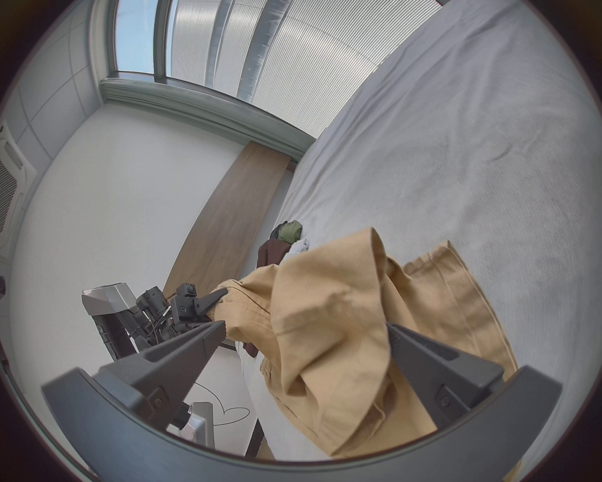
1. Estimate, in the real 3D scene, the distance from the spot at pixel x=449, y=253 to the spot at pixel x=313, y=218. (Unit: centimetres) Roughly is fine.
37 centimetres.
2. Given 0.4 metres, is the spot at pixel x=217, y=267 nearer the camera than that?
No.
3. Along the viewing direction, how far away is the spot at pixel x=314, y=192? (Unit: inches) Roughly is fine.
22 inches.
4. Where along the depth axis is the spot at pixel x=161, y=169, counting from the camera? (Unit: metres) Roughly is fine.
0.93 metres.
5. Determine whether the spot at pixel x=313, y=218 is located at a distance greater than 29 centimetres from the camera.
Yes.
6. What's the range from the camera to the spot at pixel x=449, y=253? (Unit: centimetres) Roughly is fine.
11 centimetres.
